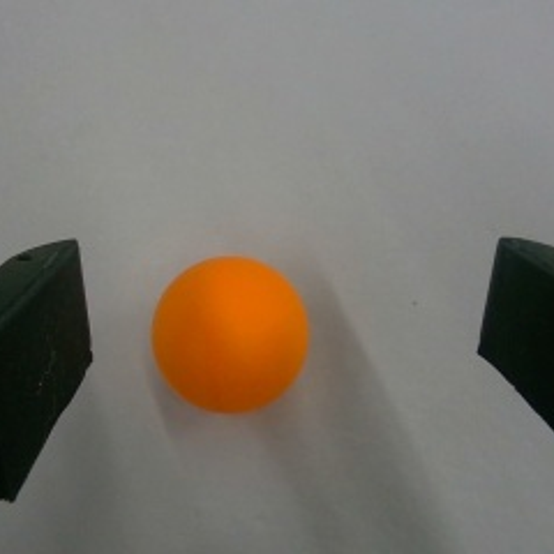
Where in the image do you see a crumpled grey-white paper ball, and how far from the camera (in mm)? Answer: Not in view.
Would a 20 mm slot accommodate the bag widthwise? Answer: Not found.
